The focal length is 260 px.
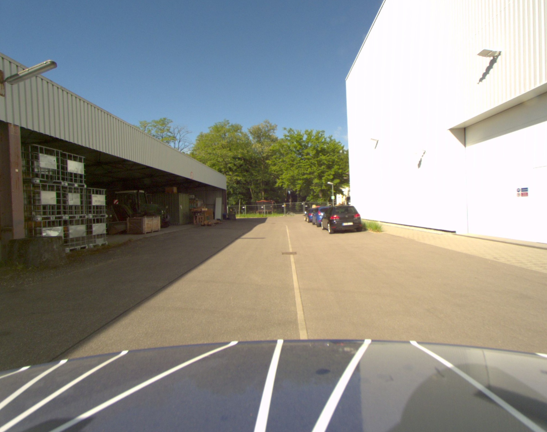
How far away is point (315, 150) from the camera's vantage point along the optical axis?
42304 millimetres

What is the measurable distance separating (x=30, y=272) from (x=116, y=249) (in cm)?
401

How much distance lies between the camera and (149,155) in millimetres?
14496

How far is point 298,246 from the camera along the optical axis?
37.0 feet

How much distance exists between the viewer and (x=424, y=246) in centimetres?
894

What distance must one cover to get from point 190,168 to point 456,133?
56.9ft

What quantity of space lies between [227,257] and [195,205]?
78.7 feet

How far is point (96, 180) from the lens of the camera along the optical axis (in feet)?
84.6

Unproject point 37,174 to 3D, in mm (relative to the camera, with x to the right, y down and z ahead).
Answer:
(-7852, -1380, 8865)

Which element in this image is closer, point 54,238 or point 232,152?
point 54,238

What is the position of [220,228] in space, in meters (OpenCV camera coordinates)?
(-4.02, 0.97, 19.90)

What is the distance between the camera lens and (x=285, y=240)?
43.5ft

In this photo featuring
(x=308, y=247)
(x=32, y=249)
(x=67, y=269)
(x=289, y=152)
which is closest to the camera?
(x=32, y=249)

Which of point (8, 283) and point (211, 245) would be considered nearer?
point (8, 283)

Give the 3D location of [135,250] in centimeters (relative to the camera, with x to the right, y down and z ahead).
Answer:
(-548, 137, 1057)

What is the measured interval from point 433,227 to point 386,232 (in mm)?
2125

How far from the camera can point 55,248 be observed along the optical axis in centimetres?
732

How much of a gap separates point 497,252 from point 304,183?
3692 centimetres

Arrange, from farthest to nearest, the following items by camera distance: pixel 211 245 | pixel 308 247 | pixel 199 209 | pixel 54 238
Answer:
pixel 199 209 > pixel 211 245 > pixel 308 247 > pixel 54 238

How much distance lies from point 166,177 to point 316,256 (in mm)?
21895

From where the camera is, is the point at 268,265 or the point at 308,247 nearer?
the point at 268,265

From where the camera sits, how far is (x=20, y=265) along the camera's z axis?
6853 millimetres

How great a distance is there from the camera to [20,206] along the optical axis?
7.48 meters
